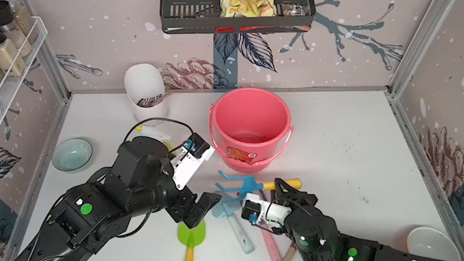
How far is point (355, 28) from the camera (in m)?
1.130
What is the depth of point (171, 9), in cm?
95.3
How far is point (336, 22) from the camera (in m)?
1.110
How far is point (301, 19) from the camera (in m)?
0.906
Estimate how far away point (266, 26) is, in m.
0.915
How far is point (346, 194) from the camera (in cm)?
98.9
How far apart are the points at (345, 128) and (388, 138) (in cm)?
13.2
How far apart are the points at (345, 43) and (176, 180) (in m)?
0.857
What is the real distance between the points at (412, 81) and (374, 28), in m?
0.242
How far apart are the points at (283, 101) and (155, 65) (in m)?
0.409
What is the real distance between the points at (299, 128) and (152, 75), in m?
0.503
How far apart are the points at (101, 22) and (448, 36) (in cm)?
103.7
